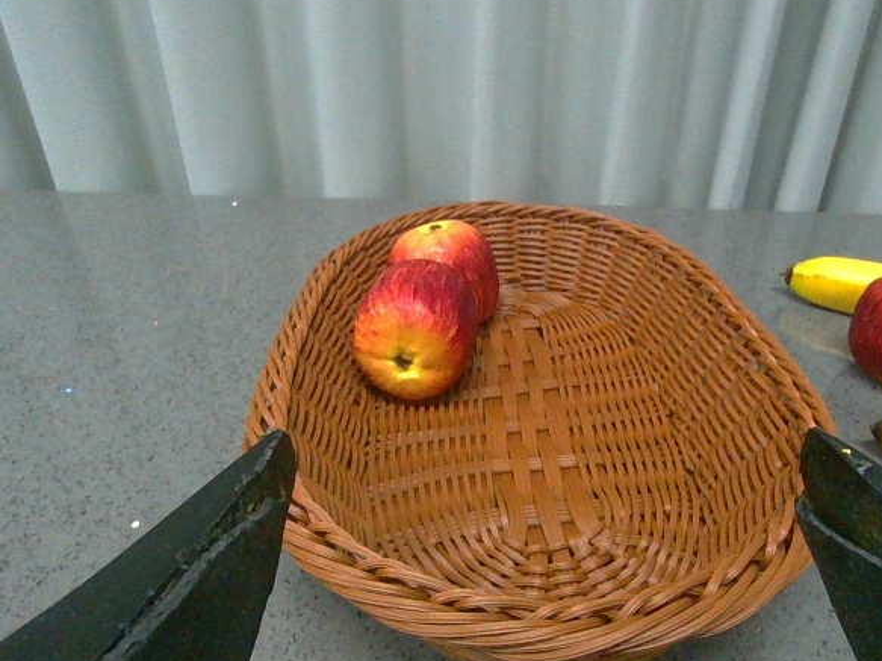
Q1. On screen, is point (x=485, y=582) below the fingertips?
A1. yes

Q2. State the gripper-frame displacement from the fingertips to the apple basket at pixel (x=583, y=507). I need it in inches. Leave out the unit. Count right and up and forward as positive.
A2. 1.4, -5.5, 4.4

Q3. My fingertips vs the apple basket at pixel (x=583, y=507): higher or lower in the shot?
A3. higher

